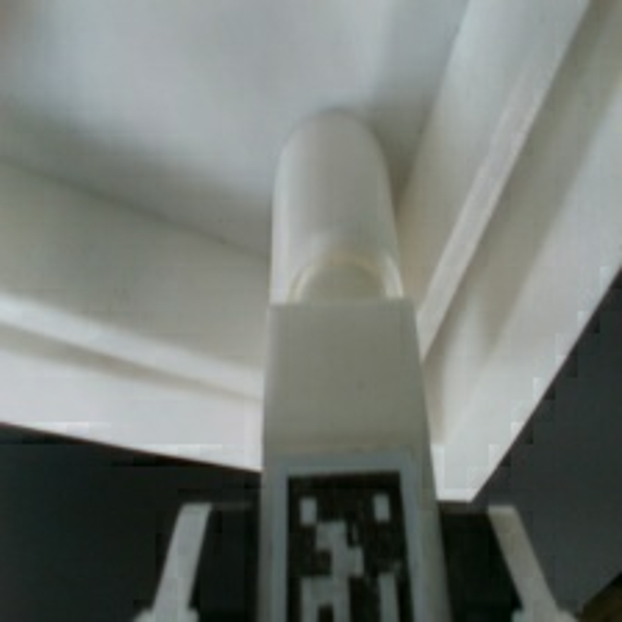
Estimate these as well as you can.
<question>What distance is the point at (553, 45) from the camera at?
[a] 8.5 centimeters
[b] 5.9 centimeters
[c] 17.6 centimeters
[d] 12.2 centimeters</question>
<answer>a</answer>
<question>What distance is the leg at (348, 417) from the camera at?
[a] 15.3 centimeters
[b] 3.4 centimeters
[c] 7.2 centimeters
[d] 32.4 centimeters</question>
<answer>c</answer>
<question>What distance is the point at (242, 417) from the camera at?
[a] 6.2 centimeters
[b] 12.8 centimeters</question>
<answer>b</answer>
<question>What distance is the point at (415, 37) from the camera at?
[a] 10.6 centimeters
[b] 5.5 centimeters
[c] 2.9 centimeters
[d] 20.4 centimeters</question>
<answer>a</answer>
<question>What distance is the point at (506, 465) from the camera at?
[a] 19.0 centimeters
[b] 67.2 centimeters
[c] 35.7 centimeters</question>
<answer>a</answer>
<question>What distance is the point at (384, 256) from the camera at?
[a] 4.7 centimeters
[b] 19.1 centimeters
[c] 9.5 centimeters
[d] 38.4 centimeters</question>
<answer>c</answer>
